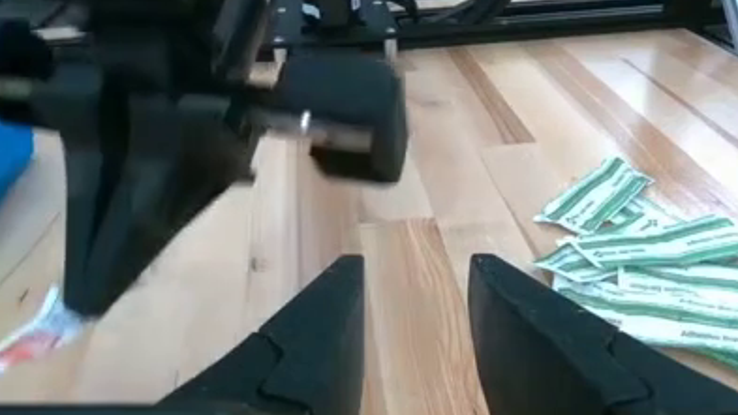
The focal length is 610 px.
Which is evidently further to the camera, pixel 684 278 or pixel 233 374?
pixel 684 278

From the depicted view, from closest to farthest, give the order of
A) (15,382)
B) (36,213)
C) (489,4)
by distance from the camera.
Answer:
(15,382), (36,213), (489,4)

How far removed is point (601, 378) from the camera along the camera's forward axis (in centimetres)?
6.4

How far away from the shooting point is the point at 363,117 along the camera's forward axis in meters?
0.187

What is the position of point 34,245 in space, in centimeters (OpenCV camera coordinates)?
(-19.1, 2.1, 34.6)

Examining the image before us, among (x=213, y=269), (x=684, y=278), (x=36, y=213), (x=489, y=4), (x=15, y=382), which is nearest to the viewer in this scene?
(x=15, y=382)

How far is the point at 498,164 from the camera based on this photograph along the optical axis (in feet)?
1.304

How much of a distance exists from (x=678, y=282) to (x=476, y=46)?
364 mm

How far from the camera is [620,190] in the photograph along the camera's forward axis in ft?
1.167

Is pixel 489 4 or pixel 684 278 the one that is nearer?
pixel 684 278

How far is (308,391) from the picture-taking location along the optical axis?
6.1 cm

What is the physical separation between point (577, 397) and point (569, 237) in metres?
0.268

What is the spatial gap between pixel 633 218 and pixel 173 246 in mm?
254

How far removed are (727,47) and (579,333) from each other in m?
0.594

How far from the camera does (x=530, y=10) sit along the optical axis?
614mm

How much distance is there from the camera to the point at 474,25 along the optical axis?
1.922 ft

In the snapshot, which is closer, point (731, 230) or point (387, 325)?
point (387, 325)

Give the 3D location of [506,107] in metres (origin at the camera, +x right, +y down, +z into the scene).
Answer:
(0.105, -0.077, 0.467)

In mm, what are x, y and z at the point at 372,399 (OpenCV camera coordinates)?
(1, 76, 245)

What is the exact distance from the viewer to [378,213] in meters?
0.355

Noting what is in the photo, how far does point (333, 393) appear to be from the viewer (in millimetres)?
69

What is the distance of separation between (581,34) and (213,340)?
1.607 ft

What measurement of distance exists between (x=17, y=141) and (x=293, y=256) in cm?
22.8
